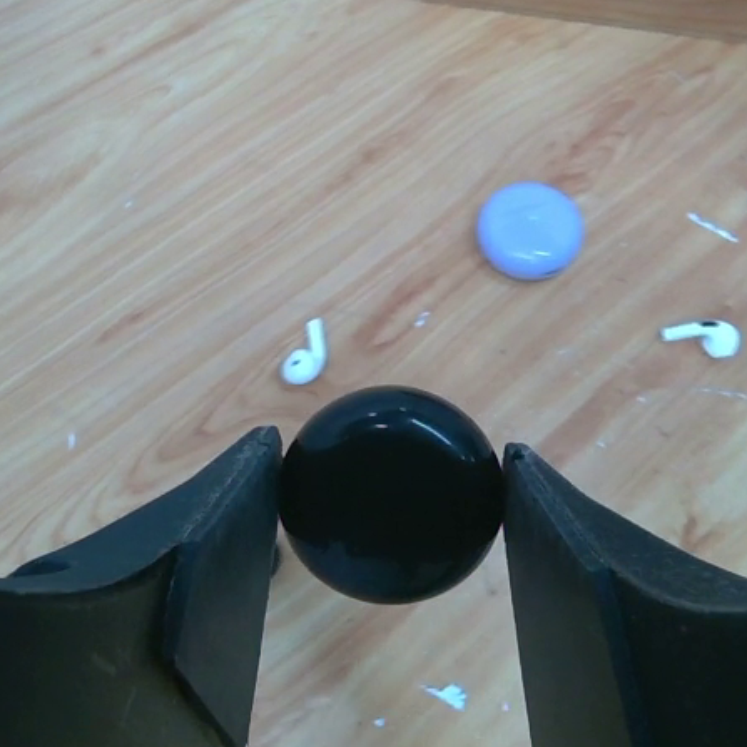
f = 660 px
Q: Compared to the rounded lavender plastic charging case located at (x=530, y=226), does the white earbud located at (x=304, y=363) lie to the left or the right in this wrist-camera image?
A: Left.
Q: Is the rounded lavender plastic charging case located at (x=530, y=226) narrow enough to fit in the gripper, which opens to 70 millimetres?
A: Yes.
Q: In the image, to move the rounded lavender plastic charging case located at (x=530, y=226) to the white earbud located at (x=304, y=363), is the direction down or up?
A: Down.
